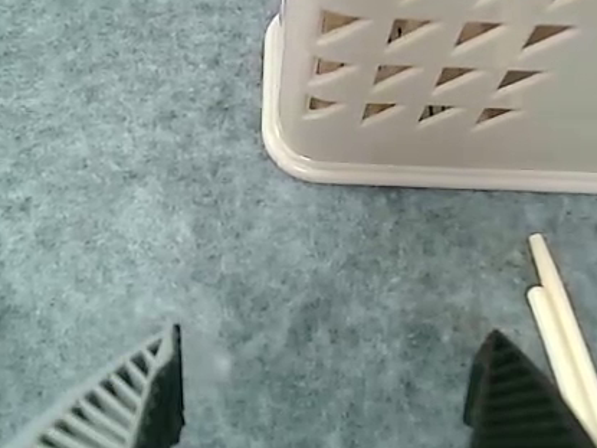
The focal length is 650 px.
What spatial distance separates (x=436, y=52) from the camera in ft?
0.51

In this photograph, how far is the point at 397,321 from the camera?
186 mm

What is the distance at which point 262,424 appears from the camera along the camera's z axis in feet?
0.56

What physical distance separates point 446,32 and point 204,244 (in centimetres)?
8.8

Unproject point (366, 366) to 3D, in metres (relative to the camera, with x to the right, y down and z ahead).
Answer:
(0.018, 0.039, 0.179)

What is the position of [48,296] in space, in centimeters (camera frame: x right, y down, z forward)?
(-7.1, 2.0, 17.9)

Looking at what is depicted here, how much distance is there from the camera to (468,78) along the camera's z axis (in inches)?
6.49

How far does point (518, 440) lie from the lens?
0.311 ft

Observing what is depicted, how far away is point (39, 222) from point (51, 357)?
42 mm

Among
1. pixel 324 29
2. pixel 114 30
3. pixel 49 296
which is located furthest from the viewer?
pixel 114 30

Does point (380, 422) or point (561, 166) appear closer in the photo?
point (380, 422)

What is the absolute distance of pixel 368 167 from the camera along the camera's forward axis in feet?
0.66

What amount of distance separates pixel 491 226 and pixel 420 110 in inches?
1.89

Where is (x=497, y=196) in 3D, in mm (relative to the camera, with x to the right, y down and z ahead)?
(62, -8, 207)

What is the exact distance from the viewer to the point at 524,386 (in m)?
0.11

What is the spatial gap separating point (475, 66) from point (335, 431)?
98 millimetres

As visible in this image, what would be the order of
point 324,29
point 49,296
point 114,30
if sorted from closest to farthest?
1. point 324,29
2. point 49,296
3. point 114,30

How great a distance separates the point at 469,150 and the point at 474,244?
2.8 centimetres

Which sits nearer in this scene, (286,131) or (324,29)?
(324,29)

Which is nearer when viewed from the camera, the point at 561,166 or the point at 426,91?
the point at 426,91

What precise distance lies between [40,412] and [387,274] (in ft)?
0.34

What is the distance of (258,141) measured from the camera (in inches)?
8.20

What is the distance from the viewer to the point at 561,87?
0.17m
